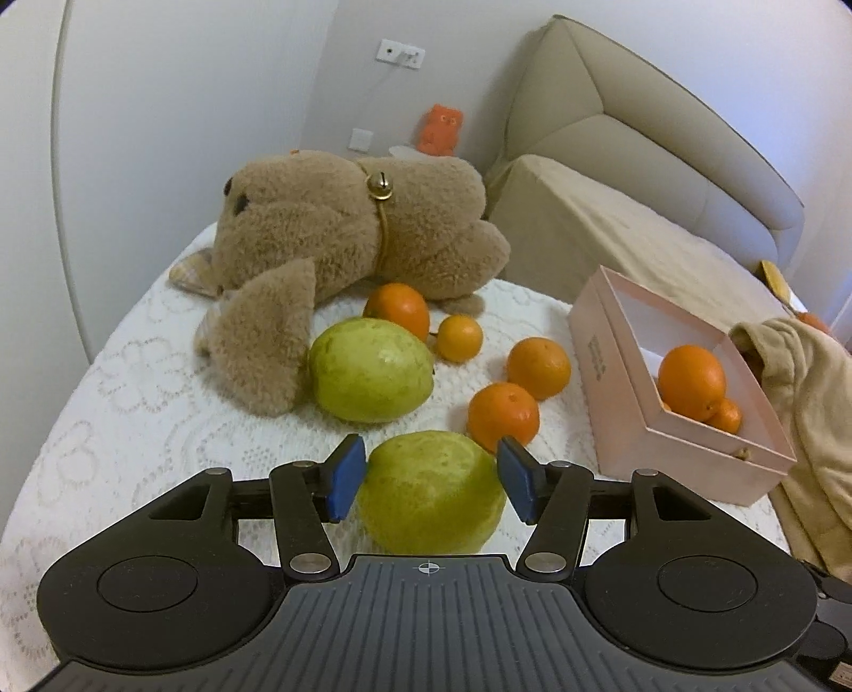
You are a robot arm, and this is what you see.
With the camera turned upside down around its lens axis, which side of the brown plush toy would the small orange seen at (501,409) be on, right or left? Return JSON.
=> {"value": "left"}
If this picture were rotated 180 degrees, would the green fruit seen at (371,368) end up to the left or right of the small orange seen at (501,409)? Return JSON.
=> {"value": "right"}
